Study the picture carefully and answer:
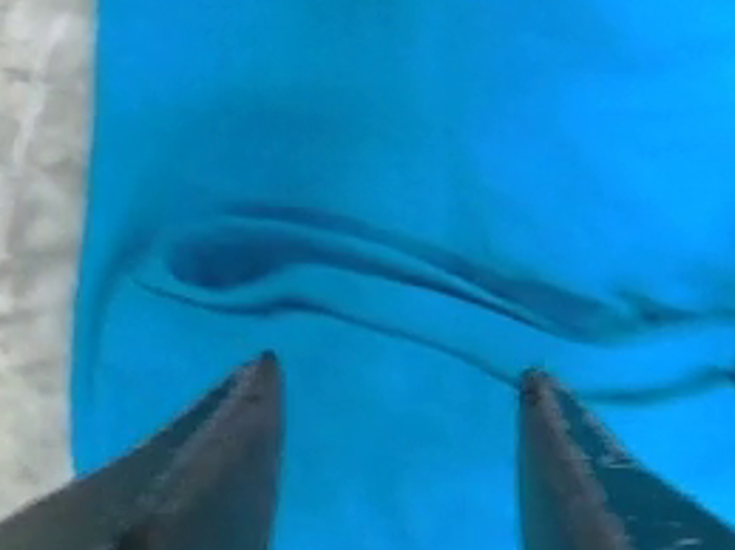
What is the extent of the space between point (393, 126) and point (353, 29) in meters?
0.024

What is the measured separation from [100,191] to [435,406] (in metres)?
0.098

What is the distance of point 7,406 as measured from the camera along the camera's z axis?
0.770 ft

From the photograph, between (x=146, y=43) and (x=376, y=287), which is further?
(x=376, y=287)

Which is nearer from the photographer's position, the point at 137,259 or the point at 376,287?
the point at 137,259

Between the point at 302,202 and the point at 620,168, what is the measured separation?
0.087 m

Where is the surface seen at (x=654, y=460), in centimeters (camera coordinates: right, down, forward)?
(8.2, 5.3, 31.3)

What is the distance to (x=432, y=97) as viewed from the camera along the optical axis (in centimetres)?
25.5

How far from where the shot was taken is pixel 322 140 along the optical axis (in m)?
0.247

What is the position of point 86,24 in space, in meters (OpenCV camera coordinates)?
(-0.055, -0.050, 0.222)

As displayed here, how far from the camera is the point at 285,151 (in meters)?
0.244

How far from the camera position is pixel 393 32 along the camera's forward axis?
0.247m

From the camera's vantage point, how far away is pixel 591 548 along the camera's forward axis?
86 millimetres

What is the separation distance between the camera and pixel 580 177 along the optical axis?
0.278m

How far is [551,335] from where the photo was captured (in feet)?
0.944

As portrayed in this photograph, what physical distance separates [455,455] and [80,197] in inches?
4.48

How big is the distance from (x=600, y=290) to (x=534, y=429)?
17.4cm

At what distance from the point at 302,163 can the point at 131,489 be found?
15.2 cm

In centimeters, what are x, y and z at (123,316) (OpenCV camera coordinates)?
(-5.1, 0.8, 23.7)

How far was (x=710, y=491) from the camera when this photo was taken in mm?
326
